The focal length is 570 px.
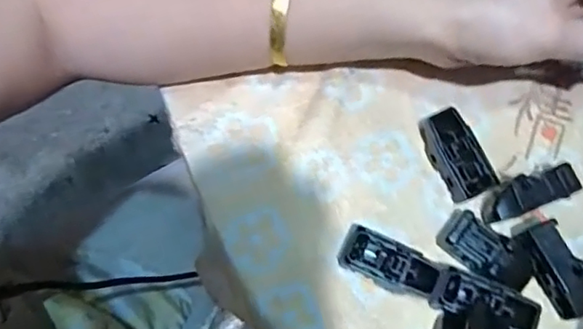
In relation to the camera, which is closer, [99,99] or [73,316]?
[73,316]

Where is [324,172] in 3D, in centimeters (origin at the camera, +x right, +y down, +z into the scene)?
(1.8, 0.4, 31.6)

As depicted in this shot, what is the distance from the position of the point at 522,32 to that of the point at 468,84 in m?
0.08

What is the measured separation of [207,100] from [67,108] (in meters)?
0.92

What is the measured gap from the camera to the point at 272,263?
306mm

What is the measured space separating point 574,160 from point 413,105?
3.79 inches

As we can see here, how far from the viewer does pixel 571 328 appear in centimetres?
30.1

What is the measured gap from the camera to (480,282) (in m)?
0.29

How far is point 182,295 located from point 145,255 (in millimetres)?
54

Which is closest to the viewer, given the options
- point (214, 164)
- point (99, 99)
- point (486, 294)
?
point (486, 294)

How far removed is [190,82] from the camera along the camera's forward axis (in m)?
0.33

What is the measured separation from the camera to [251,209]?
30.6cm

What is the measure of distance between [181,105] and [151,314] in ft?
0.90

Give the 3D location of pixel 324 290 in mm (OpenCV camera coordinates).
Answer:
(17, 66, 299)

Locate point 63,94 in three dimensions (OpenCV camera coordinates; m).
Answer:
(-0.455, -0.140, 1.146)

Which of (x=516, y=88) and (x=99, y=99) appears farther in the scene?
(x=99, y=99)

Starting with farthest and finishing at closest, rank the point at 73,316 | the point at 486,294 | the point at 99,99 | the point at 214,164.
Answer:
1. the point at 99,99
2. the point at 73,316
3. the point at 214,164
4. the point at 486,294

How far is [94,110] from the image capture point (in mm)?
1163

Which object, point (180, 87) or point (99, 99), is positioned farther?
point (99, 99)

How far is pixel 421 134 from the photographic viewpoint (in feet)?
1.07

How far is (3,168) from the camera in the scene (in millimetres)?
1149

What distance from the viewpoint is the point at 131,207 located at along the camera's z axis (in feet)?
1.88

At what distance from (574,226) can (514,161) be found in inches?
1.83
